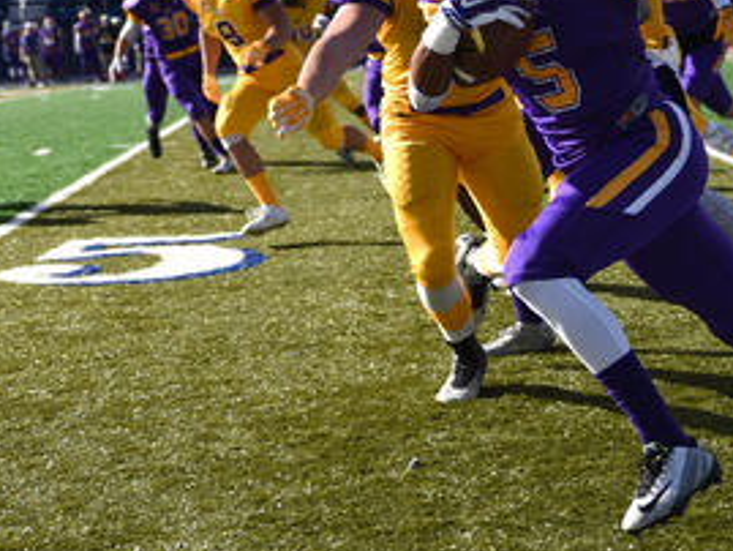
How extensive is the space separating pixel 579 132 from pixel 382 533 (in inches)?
44.0

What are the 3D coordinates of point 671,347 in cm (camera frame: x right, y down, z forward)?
(112, 26, 491)

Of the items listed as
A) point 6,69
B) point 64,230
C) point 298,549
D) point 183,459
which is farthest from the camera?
point 6,69

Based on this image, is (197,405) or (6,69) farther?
(6,69)

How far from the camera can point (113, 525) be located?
331cm

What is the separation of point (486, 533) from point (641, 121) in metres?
1.09

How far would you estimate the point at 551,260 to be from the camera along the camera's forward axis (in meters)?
3.20

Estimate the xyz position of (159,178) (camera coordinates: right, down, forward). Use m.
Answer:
(-1.73, -0.81, 10.81)

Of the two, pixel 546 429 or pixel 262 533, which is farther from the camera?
pixel 546 429

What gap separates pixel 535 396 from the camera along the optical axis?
434 centimetres

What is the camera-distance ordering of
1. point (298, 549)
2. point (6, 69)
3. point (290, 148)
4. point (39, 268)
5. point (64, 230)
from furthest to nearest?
point (6, 69) → point (290, 148) → point (64, 230) → point (39, 268) → point (298, 549)

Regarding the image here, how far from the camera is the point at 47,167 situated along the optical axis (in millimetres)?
12032

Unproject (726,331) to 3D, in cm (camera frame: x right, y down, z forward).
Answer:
(89, 14, 331)

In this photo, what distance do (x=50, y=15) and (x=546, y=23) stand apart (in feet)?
105

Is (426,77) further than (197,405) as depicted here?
No

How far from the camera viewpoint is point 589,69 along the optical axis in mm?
3275

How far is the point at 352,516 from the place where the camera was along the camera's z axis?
10.9ft

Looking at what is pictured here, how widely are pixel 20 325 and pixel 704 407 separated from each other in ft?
9.65

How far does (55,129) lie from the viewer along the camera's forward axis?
16520mm

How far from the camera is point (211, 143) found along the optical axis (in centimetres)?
1145

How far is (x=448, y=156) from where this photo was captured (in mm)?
4397

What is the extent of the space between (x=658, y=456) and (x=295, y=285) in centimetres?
329

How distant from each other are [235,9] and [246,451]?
15.7 ft
